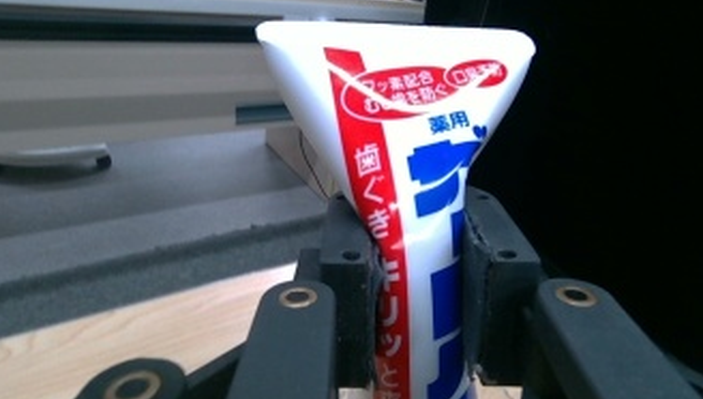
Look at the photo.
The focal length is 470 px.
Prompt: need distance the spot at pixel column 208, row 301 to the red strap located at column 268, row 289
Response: I can't answer that: there isn't a red strap in the photo.

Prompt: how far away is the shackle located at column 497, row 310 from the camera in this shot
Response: I'd need a view that shows the shackle, and this one doesn't.

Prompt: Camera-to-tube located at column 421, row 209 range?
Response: 8.9 cm

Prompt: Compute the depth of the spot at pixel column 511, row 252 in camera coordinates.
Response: 7.9 cm

